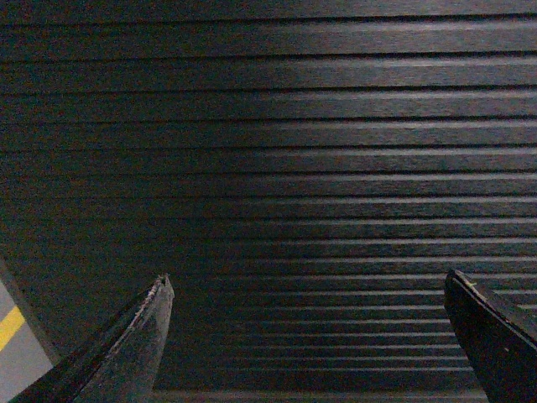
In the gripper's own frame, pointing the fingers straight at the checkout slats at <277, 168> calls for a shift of 0.2 in to the left and 1.6 in down.
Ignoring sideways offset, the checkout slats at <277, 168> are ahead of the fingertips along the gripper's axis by 7.1 in.
